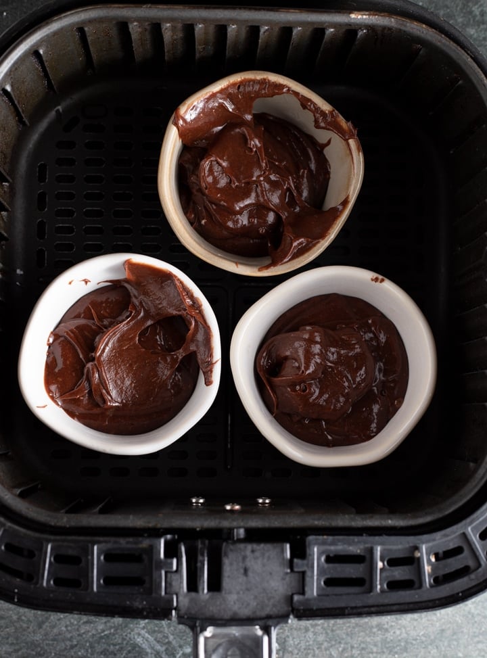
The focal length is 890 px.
Input: Would the white ramekin at 384,304 go between two walls 20 centimetres apart? Return JSON.
Output: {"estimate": true}
Input: Set the gripper width for the cream glazed ramekin at 293,113: how wide is it in centimetres? Return JSON.
Output: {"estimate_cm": 8.9}
Input: How far off is the cream glazed ramekin at 293,113 from the white ramekin at 384,304 in centimetres? Return JSON.
Output: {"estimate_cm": 9.5}
